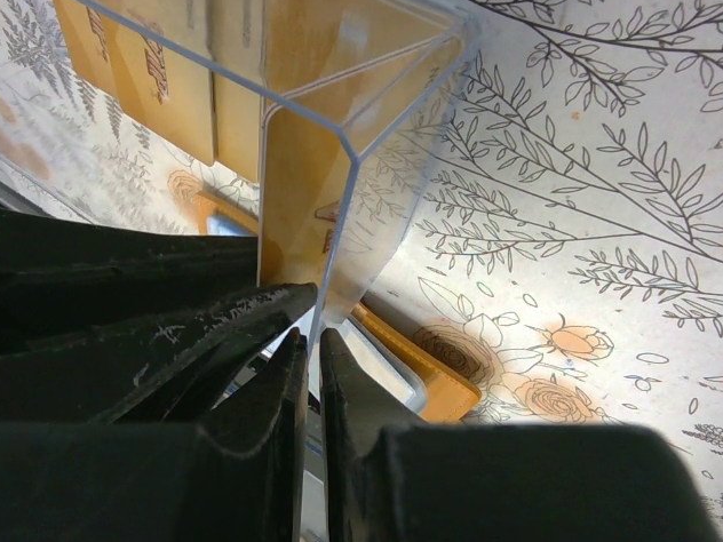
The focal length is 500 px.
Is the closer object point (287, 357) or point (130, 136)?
point (287, 357)

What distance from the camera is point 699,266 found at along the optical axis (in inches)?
5.33

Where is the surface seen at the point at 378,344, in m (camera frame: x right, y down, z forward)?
(0.006, 0.031, 0.211)

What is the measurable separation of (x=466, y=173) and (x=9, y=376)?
5.04 inches

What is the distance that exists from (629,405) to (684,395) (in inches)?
0.77

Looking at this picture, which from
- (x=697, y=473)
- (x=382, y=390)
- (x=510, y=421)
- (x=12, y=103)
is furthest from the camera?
(x=12, y=103)

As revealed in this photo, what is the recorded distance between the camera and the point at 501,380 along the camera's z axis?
0.210 meters

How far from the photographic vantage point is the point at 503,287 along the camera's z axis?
175 mm

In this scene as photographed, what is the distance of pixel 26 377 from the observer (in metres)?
0.067

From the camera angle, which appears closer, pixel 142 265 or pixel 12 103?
pixel 142 265

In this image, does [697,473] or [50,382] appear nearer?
[697,473]

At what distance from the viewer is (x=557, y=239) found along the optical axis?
0.152m

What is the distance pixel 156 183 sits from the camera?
25.8 cm

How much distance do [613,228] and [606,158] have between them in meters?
0.021

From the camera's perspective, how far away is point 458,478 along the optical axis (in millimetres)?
33

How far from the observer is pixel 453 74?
13.0 cm

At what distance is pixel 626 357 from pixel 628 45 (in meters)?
0.099

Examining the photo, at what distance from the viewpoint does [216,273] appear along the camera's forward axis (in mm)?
114

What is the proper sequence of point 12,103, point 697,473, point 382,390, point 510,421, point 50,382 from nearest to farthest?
point 697,473 < point 50,382 < point 382,390 < point 510,421 < point 12,103

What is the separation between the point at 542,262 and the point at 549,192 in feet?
0.085

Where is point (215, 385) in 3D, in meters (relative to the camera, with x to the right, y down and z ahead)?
(-0.034, 0.026, 0.111)

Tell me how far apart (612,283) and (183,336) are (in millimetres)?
124

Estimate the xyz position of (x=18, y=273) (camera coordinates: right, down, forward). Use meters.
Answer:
(-0.056, 0.000, 0.076)
